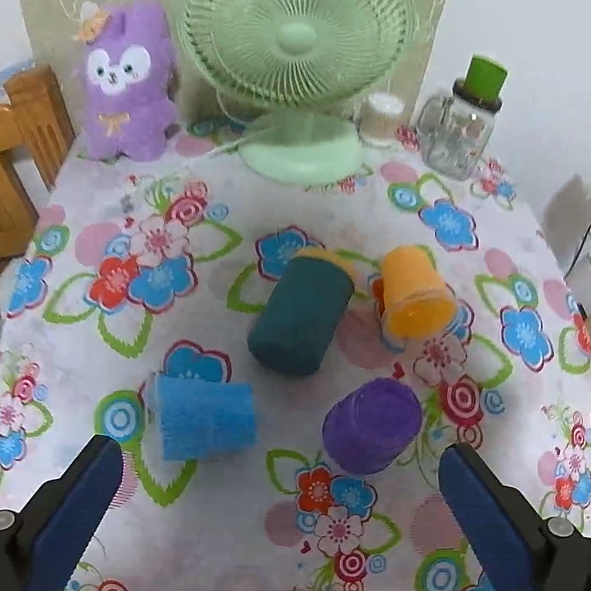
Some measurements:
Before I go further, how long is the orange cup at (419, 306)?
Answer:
About 0.092 m
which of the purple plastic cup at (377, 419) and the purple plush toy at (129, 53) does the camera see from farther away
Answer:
The purple plush toy
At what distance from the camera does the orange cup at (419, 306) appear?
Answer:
About 0.345 m
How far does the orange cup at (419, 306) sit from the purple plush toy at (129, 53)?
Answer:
About 0.458 m
